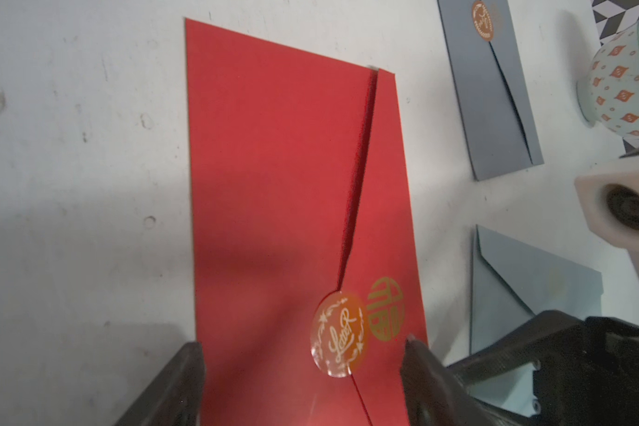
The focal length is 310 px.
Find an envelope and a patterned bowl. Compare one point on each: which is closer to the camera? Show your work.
Envelope: at (302, 211), depth ≈ 13.1 cm
Patterned bowl: at (623, 89), depth ≈ 30.4 cm
Compare the depths: 13.1 < 30.4
Closer: envelope
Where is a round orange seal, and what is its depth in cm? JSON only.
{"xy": [339, 323], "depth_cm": 13.3}
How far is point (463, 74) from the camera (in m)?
0.219
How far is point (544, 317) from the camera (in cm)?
16.3
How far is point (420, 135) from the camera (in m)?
0.184
